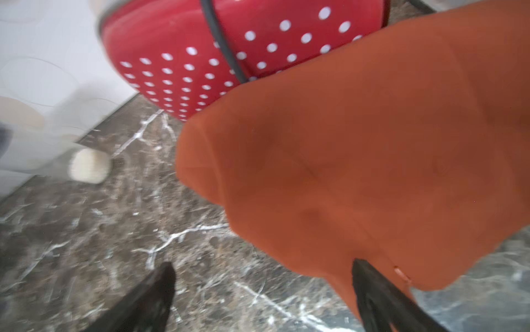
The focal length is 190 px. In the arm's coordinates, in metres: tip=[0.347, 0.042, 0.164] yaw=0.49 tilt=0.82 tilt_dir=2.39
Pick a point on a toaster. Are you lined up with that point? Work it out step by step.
Toaster: pixel (172, 72)
Spot straight below the gripper: (304, 246)
Error right in the picture ≈ -0.088 m
Error up in the picture ≈ 0.142 m
Picture right, in the arm's axes = (cos(yaw), sin(yaw)) = (cos(0.49), sin(0.49)) = (0.882, 0.471)
Picture up, in the arm's axes = (-sin(yaw), cos(yaw)) = (-0.471, 0.882)
Move = error right * picture right + error up * picture up = -0.088 * (0.882, 0.471) + 0.142 * (-0.471, 0.882) = (-0.144, 0.084) m
Goal = tip + move = (0.347, 0.042) + (-0.144, 0.084) = (0.203, 0.126) m
Distance to move = sqrt((-0.144)^2 + 0.084^2) = 0.167 m
Lined up (within 0.02 m)? 0.167 >= 0.02, so no
